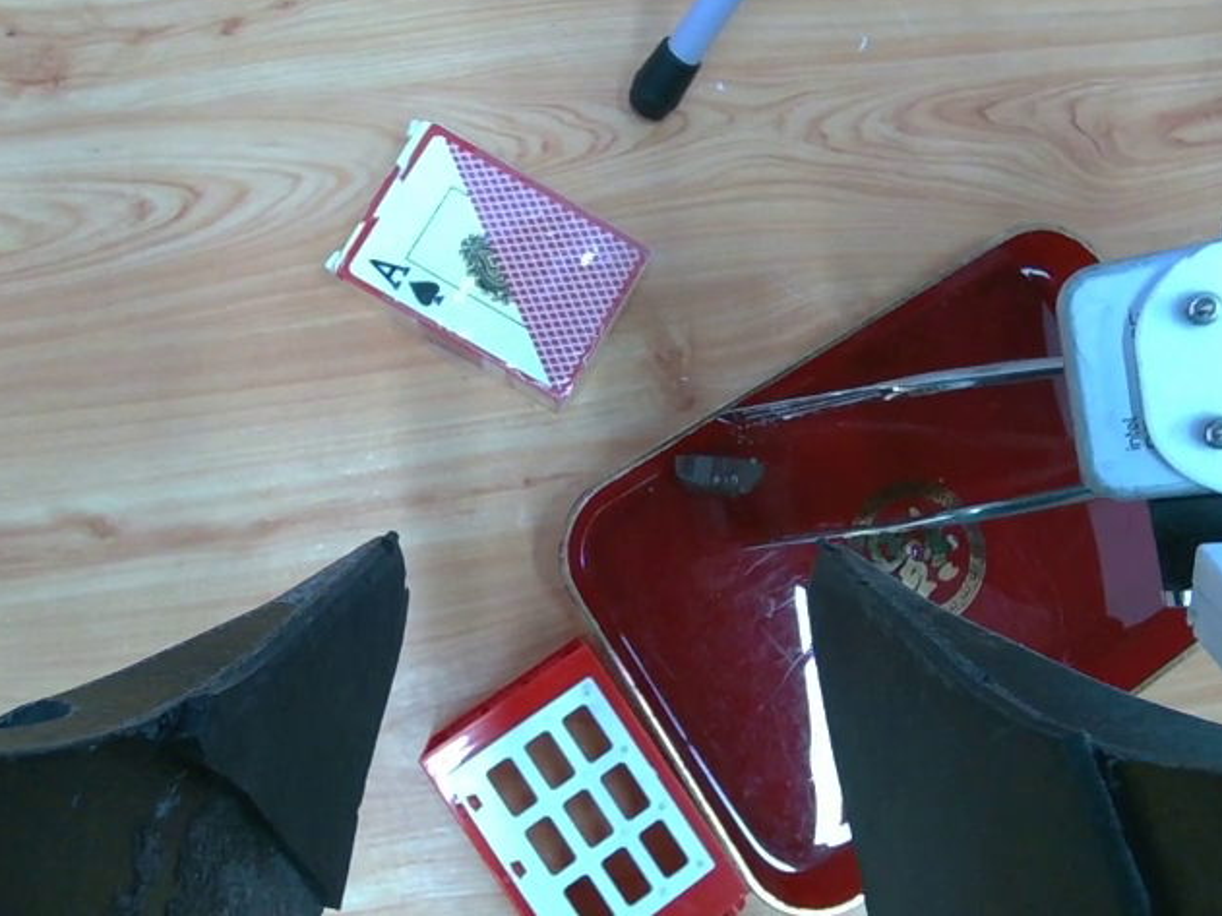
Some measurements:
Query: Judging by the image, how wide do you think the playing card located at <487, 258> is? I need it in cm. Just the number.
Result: 6.5
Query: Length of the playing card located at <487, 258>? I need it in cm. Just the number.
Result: 9.1
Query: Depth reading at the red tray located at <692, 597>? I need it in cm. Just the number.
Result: 30.3
